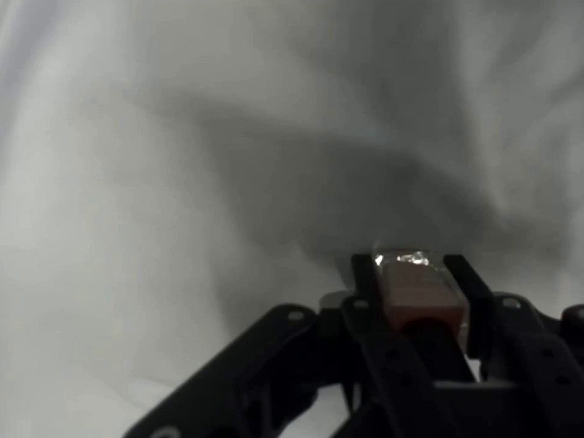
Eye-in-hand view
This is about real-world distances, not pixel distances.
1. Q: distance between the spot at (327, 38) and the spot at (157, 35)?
5.5 centimetres.
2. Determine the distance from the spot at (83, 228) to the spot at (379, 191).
11.0 centimetres.
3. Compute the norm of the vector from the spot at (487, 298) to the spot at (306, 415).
10.4 centimetres.
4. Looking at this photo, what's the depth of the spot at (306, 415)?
19.4 centimetres.
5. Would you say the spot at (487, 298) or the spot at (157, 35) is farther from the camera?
The spot at (157, 35).
